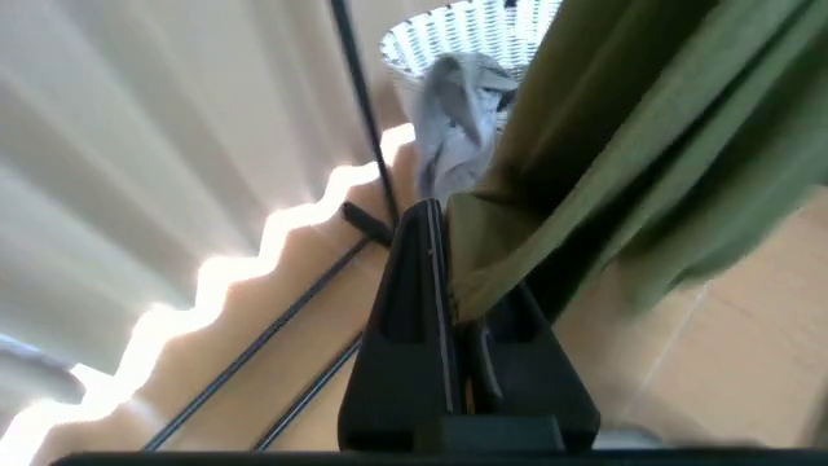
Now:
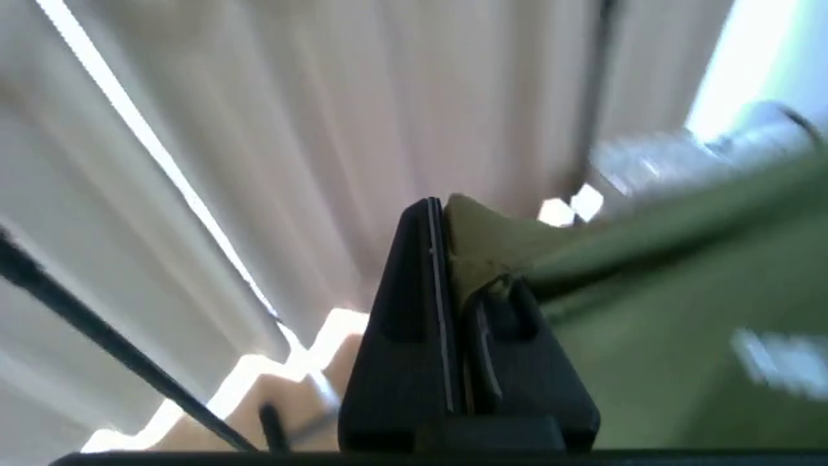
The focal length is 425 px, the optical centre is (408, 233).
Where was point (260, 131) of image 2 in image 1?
out of view
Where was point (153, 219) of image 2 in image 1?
out of view
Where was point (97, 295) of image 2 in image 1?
out of view
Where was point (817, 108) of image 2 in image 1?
out of view
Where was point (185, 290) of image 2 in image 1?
out of view
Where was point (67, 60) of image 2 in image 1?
out of view
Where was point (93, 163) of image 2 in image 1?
out of view
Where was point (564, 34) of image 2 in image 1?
out of view
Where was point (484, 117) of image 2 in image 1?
[217, 20]
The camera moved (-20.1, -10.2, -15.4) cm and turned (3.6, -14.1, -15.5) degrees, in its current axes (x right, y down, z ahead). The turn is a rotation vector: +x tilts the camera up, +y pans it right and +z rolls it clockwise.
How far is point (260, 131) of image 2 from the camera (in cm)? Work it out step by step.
In image 1: out of view, so can't triangulate
Depth by eye ≈ 74.2 cm
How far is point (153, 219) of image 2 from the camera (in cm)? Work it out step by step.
In image 1: out of view, so can't triangulate
Depth by eye ≈ 77.1 cm
